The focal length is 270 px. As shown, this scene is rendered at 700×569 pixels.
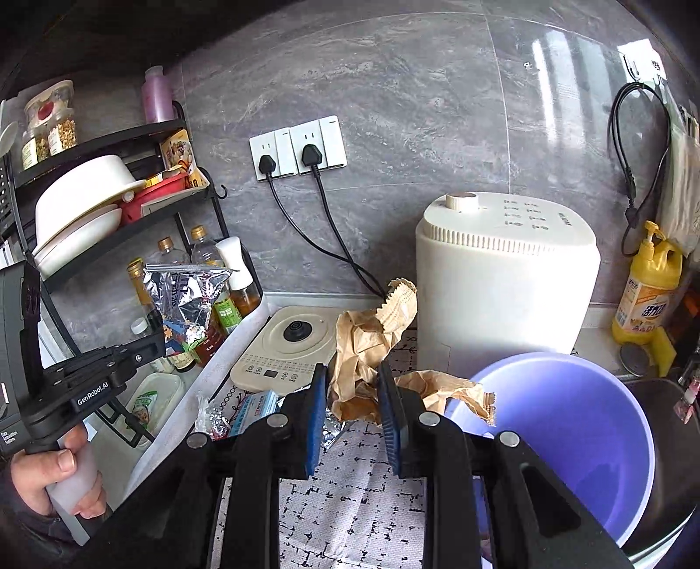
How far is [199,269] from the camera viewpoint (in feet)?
0.58

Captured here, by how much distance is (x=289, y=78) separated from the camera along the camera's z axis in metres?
0.33

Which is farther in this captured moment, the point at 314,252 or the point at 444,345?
the point at 314,252

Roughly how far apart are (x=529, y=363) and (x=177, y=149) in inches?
26.51

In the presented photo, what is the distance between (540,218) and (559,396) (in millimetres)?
179

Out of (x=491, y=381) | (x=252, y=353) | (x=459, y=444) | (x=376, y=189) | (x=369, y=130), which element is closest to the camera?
(x=459, y=444)

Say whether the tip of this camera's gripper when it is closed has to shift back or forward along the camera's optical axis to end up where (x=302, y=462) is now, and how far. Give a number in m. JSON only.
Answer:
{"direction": "back", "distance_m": 0.067}

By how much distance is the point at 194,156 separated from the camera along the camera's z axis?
45.6 cm

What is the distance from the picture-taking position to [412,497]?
24.5 centimetres

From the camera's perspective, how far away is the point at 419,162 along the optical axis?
364mm

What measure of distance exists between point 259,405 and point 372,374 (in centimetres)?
29.7

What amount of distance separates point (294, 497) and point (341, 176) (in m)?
0.48

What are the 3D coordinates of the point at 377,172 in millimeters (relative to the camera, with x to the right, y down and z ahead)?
(44, -203, 393)

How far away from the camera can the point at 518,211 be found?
0.797ft

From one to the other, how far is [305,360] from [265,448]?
1.251 feet

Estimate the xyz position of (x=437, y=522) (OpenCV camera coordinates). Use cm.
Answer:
(1.8, 4.6, 3.9)

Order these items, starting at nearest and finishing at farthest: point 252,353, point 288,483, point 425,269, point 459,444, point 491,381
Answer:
point 459,444, point 491,381, point 425,269, point 288,483, point 252,353

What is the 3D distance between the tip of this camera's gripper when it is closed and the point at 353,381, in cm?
1.3

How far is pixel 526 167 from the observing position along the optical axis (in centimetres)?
30.9

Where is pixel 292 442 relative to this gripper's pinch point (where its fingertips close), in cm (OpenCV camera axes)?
(-1.8, 0.5, -6.0)

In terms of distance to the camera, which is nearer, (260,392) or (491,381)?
(491,381)

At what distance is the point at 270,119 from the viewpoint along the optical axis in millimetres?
381

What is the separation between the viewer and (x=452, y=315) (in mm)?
245

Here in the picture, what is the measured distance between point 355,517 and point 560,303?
308 millimetres

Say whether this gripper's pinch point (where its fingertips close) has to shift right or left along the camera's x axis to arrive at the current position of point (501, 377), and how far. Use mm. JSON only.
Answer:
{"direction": "right", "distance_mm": 124}

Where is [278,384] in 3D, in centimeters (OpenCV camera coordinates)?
(-11.3, 13.2, 40.0)
